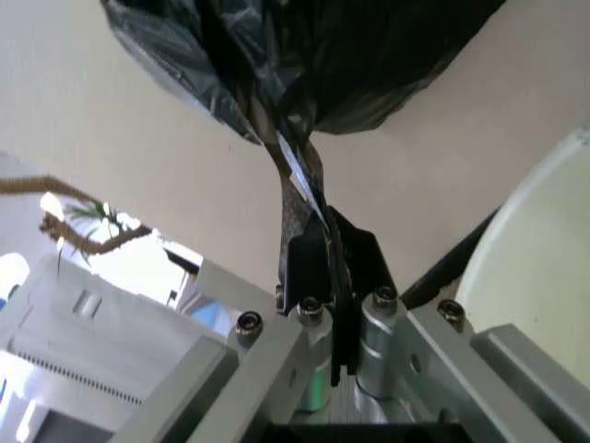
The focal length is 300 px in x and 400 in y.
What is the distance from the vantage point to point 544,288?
0.771ft

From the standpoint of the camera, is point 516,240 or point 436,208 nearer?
point 516,240

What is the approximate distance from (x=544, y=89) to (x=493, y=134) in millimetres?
68

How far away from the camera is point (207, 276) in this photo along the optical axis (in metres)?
1.12

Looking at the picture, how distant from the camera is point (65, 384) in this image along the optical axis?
112.2cm

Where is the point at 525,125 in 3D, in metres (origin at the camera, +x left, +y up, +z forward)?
(-0.331, 0.103, 0.423)

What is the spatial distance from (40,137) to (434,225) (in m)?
0.79

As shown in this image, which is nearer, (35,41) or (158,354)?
(35,41)

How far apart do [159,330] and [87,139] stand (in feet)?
2.84

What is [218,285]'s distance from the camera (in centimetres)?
113.8

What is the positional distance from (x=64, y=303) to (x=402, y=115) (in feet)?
4.21

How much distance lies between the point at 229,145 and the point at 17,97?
1.328 feet

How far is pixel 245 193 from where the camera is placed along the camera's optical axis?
594mm

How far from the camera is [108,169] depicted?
0.62 metres

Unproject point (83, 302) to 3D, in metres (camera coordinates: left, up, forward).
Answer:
(0.818, -0.234, 1.160)

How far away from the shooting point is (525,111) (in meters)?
0.41

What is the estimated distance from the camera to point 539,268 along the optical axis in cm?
23.3

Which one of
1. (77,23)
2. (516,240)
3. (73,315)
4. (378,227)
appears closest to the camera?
(516,240)

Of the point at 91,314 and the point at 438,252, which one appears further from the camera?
the point at 91,314

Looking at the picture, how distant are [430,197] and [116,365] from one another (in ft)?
4.00

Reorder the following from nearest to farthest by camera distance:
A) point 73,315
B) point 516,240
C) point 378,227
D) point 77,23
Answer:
point 516,240 → point 77,23 → point 378,227 → point 73,315

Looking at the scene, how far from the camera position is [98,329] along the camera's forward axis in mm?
1163

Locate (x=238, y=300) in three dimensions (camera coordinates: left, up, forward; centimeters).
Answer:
(21.3, -22.9, 117.5)
